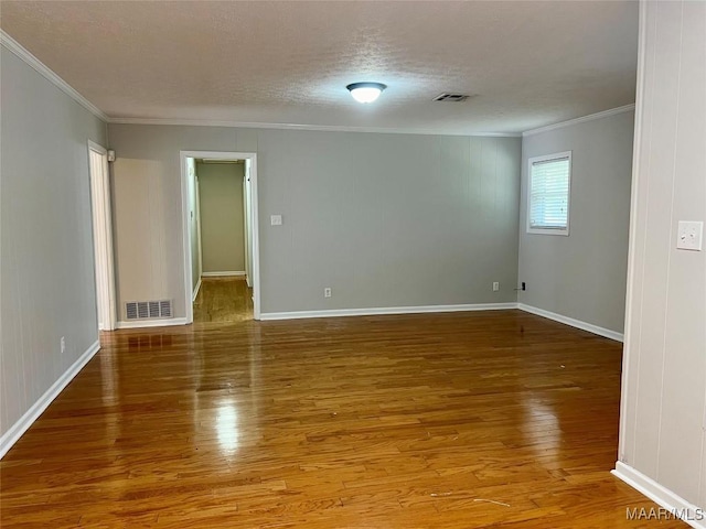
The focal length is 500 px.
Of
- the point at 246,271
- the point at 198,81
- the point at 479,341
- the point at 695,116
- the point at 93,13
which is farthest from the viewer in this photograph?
the point at 246,271

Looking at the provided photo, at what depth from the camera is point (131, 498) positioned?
2309 millimetres

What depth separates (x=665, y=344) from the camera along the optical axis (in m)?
2.21

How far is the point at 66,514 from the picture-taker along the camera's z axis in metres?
2.19

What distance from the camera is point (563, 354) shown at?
4.64 m

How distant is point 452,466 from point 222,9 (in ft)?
8.57

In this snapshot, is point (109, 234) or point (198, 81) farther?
point (109, 234)

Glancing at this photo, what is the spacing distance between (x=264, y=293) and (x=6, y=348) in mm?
3406

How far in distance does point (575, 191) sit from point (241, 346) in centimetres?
402

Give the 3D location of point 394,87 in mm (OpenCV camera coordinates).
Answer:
(336, -1439, 4078)

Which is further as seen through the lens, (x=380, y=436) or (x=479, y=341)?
(x=479, y=341)

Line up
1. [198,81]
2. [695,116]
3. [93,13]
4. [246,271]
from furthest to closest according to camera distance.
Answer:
[246,271], [198,81], [93,13], [695,116]

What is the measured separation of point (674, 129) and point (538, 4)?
90cm

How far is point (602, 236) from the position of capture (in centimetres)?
527

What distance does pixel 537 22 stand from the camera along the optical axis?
2699 millimetres

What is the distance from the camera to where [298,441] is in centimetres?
289

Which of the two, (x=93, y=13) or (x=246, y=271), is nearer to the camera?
(x=93, y=13)

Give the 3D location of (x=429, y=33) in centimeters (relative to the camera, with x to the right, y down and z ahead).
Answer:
(44, -132, 286)

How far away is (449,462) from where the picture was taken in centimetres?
265

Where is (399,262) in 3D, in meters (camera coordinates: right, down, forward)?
(0.61, -0.02, 6.48)

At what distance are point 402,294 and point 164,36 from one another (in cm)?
437

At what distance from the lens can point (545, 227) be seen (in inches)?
245

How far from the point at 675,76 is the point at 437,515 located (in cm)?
214
